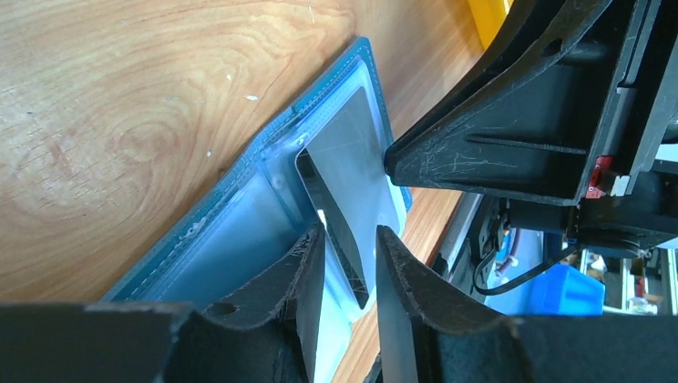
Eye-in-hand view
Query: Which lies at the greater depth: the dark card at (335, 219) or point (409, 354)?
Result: the dark card at (335, 219)
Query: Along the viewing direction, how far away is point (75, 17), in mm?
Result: 87 millimetres
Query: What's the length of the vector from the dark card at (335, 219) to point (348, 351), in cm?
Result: 8.0 centimetres
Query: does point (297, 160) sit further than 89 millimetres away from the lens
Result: yes
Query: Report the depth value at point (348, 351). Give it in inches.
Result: 7.6 inches
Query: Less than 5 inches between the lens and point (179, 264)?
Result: yes
